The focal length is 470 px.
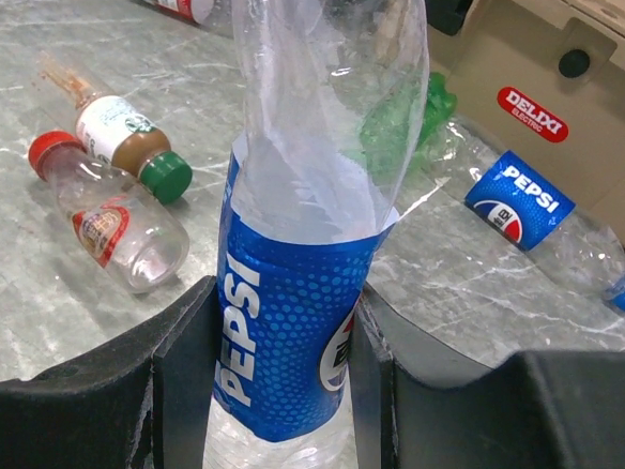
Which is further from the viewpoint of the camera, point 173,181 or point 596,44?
point 596,44

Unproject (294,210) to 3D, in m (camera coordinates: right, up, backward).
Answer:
(-0.004, 0.006, -0.109)

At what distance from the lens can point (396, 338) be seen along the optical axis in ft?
0.302

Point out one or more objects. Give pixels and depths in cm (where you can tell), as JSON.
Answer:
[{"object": "upright clear bottle", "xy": [289, 329]}, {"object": "tan toolbox", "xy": [618, 93], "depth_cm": 39.8}]

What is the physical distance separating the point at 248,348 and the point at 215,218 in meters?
0.271

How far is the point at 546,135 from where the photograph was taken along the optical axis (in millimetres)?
463

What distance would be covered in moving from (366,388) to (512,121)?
45.2 centimetres

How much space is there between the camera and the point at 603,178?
17.49 inches

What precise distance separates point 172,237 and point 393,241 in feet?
0.646

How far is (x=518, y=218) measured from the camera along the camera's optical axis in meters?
0.416

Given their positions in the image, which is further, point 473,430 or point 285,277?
point 285,277

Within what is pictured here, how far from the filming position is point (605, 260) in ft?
1.360

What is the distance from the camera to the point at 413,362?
0.257 feet

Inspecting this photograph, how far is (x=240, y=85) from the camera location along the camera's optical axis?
0.494 metres

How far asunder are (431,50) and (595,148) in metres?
0.190

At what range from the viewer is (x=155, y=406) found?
8.0 centimetres

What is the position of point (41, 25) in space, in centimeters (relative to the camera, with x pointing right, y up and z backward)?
(-28.9, 22.3, -48.2)

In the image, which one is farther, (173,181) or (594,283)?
(594,283)
